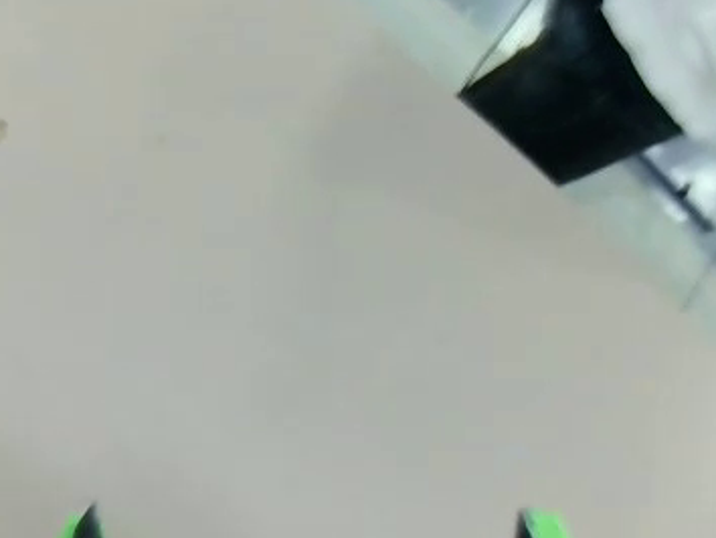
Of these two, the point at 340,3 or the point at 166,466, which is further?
the point at 340,3

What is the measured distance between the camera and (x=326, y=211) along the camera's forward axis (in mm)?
441

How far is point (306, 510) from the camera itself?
0.386m

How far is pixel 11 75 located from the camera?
38.8 cm

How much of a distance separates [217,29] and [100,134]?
10.8 cm

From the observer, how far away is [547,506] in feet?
1.461

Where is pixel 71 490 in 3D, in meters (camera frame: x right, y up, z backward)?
(-0.145, -0.112, -0.341)

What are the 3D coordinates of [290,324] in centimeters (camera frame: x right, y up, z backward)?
(-3.8, -3.1, -41.3)

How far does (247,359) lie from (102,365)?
3.14 inches

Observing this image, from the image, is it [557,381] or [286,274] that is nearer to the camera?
[286,274]

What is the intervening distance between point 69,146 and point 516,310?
0.296 metres

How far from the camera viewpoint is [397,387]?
0.427 meters

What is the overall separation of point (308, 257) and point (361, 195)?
5.6 centimetres

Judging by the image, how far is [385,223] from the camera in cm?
45.5

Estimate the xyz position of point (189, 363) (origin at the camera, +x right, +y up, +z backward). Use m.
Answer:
(-0.090, -0.050, -0.384)

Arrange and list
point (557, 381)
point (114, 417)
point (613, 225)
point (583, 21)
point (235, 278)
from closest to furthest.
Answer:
1. point (114, 417)
2. point (235, 278)
3. point (557, 381)
4. point (583, 21)
5. point (613, 225)

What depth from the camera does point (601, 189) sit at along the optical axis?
5.284ft

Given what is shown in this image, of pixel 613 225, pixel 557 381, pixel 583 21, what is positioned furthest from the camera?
pixel 613 225

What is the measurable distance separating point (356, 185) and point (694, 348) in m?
0.300

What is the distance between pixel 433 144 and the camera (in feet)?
1.597

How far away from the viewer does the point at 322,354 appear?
415mm

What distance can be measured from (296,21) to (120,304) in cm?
22.6

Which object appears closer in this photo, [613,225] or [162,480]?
[162,480]
